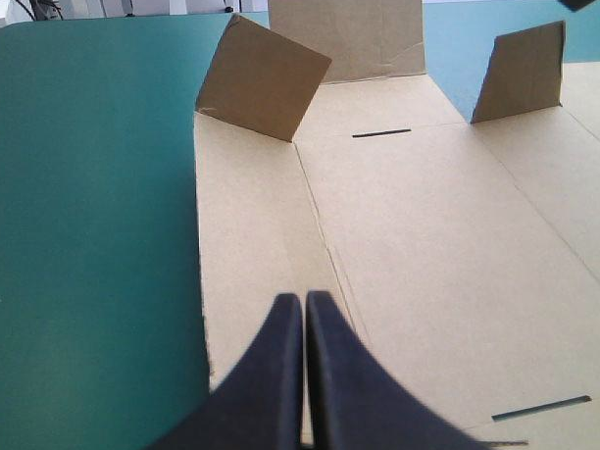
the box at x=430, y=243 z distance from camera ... 15 inches
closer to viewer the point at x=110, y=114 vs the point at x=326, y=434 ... The point at x=326, y=434
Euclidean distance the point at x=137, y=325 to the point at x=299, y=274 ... 4 inches
